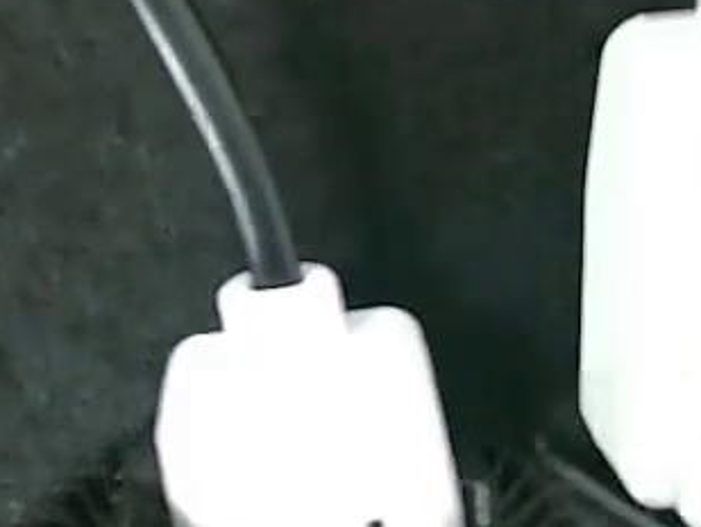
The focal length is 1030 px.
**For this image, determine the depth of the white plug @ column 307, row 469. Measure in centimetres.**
10.3

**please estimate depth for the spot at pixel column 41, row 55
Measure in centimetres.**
11.3

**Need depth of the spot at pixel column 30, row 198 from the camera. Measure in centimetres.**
12.0

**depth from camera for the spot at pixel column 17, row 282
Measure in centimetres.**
12.5

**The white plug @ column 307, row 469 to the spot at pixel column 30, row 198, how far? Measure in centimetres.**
4.7

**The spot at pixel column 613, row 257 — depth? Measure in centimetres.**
10.8

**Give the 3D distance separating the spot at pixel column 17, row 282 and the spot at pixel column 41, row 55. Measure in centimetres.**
2.8

